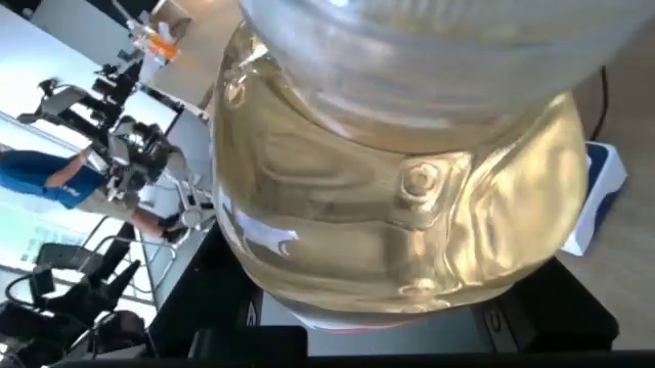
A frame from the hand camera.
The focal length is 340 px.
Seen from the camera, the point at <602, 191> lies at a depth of 0.34 m.
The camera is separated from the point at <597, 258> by 0.35 m.
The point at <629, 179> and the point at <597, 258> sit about 0.10 m from each other.
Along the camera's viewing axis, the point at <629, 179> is 0.36 m out.
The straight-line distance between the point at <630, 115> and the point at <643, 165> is 0.07 m.
